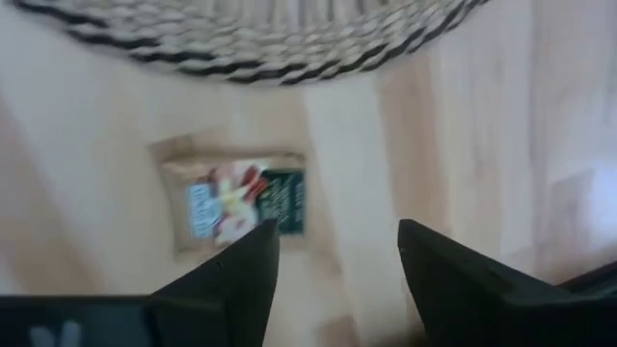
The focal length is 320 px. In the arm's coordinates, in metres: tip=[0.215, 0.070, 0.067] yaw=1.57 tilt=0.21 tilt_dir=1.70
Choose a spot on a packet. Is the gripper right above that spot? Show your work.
Packet: pixel (232, 192)
Where the gripper would land: (297, 158)
Error right in the image ≈ -0.040 m
Error up in the image ≈ -0.018 m
Image right, in the arm's axes = (cos(yaw), sin(yaw)) = (cos(1.57), sin(1.57)) = (0.001, 1.000)
Image up, in the arm's axes = (-sin(yaw), cos(yaw)) = (-1.000, 0.001)
Move = error right * image right + error up * image up = -0.040 * (0.001, 1.000) + (-0.018) * (-1.000, 0.001) = (0.018, -0.040) m
New position = tip + move = (0.215, 0.070) + (0.018, -0.040) = (0.233, 0.030) m
Length of the move = sqrt(0.018^2 + (-0.040)^2) = 0.044 m
Lined up (within 0.02 m)? 0.044 >= 0.02, so no
